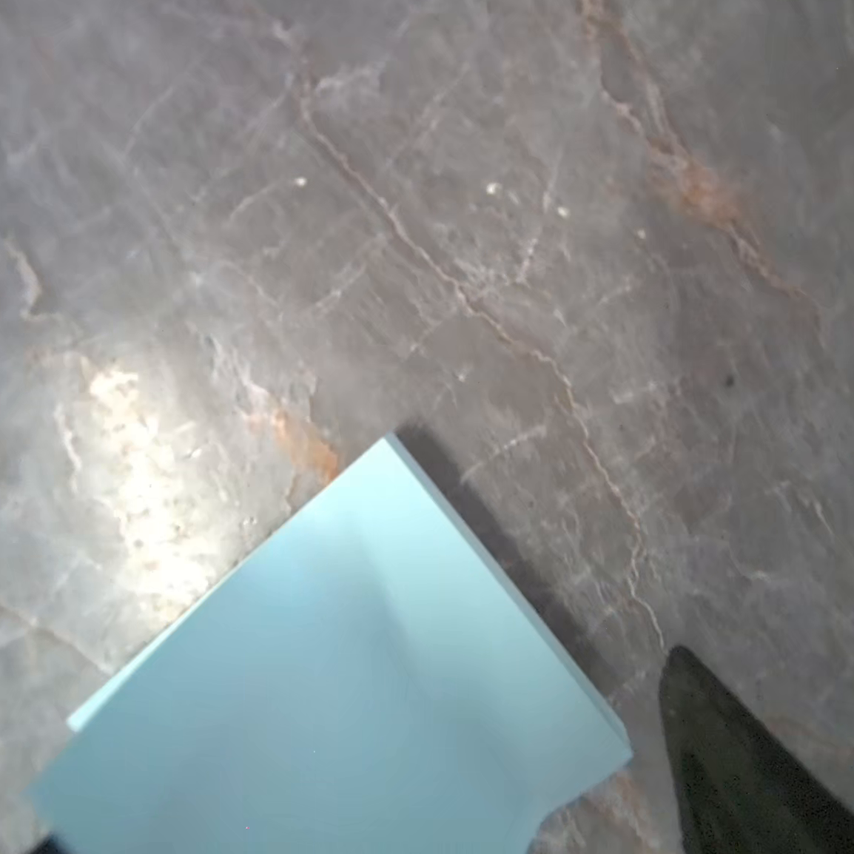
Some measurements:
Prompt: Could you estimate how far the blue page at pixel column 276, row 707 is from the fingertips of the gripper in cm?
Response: 3.5 centimeters in a straight line.

